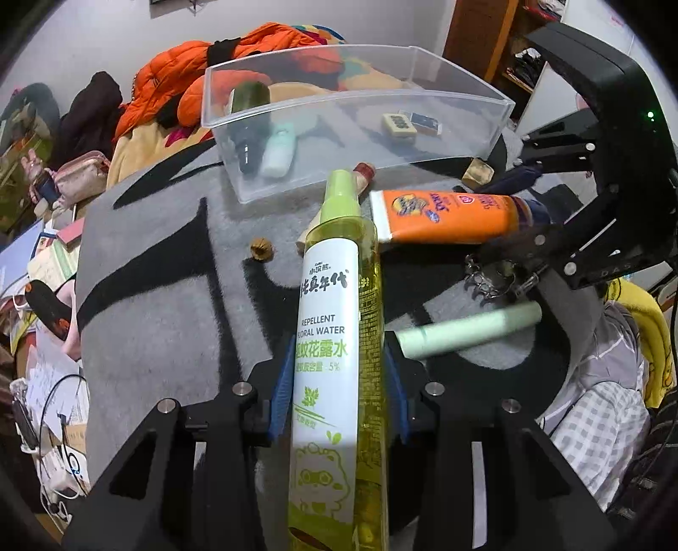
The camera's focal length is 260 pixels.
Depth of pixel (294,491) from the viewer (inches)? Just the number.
3
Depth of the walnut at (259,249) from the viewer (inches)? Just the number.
6
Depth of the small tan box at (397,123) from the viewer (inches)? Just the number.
6
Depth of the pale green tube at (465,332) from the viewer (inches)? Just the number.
5
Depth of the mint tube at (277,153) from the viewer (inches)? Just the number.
6
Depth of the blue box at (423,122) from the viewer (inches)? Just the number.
7
